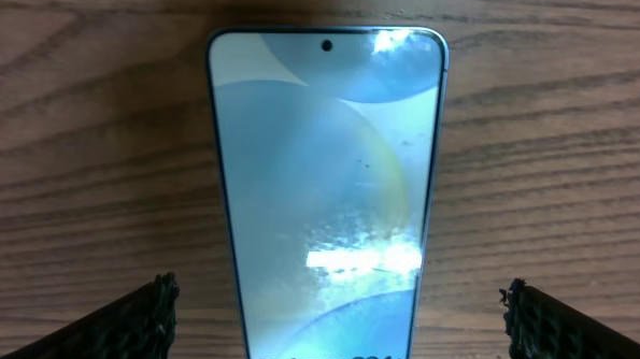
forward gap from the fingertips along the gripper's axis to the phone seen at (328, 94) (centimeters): 4
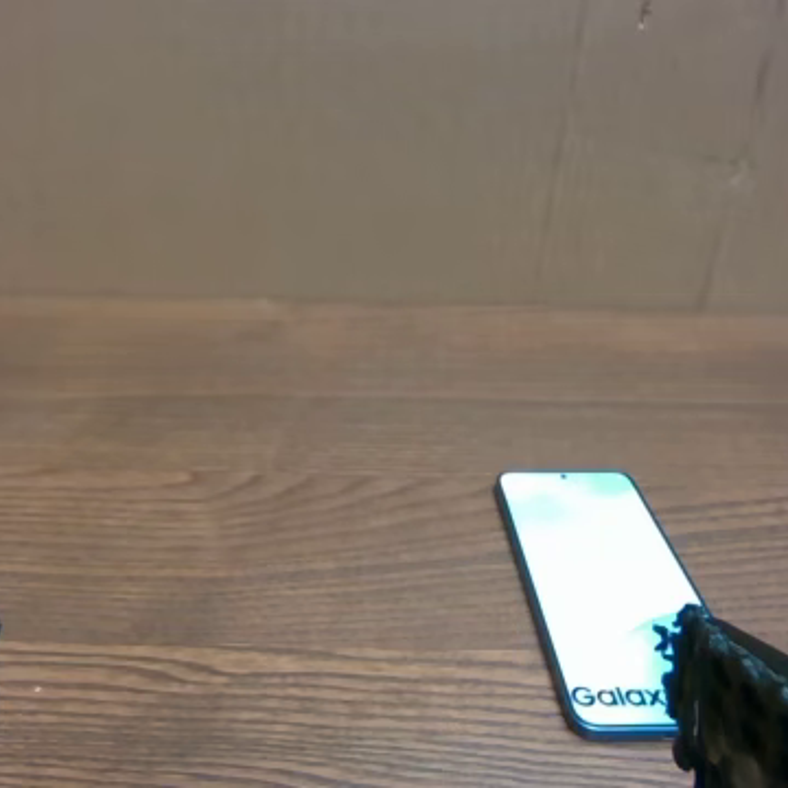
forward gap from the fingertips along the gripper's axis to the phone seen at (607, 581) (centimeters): 18
